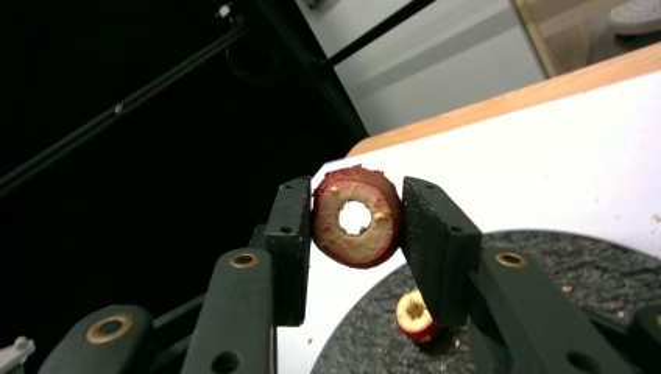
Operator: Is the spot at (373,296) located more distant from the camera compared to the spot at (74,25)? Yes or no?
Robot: No.
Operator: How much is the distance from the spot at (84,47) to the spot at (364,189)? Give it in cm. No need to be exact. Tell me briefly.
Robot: Looks like 134 cm.
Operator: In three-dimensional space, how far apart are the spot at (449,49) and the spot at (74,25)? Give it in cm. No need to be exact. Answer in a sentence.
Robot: I get 137 cm.
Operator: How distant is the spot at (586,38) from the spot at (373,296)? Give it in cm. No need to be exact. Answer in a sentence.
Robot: That's roughly 182 cm.
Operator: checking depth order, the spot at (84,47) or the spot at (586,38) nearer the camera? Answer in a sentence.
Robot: It's the spot at (84,47).
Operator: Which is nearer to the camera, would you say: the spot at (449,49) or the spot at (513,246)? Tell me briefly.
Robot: Should be the spot at (513,246).
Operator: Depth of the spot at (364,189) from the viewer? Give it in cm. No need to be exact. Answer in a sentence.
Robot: It's about 9 cm away.
